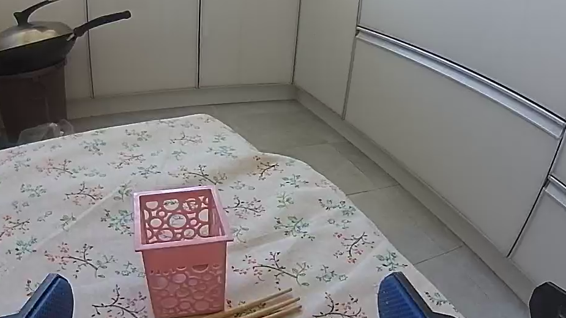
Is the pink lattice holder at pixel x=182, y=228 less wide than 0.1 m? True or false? True.
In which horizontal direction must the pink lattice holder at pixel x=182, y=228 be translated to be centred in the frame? Right.
